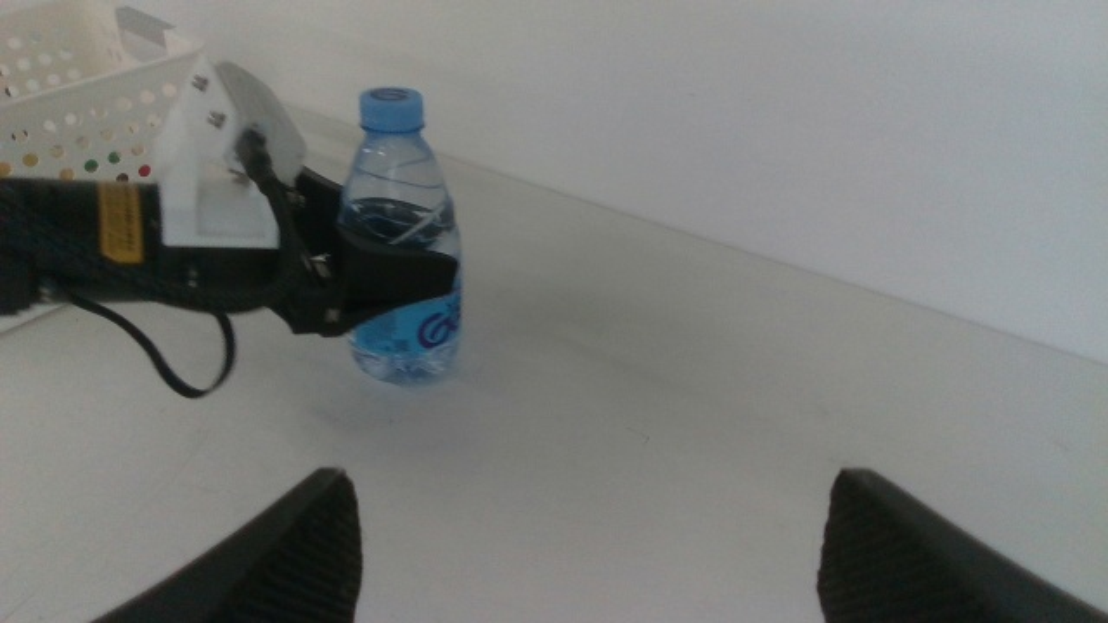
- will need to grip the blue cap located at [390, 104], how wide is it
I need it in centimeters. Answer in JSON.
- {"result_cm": 2.9}
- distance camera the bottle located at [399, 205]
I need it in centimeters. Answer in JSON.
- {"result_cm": 39.5}
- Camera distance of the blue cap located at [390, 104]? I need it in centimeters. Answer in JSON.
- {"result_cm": 38.3}
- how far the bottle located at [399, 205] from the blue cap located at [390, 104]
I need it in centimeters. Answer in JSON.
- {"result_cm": 4.9}
